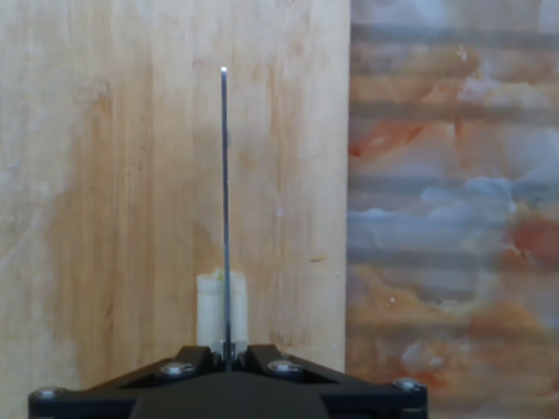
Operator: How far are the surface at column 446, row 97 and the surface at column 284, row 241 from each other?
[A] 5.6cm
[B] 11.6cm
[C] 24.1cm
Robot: B
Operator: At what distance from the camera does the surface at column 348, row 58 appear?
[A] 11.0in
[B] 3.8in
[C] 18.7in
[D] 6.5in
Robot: A
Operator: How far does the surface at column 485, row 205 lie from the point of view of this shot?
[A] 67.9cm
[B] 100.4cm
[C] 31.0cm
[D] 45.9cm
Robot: C
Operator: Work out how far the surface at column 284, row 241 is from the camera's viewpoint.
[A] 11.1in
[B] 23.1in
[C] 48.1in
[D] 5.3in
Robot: A
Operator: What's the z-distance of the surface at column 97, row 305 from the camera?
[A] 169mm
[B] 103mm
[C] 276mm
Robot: C
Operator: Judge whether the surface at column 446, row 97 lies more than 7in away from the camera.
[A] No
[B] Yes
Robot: B
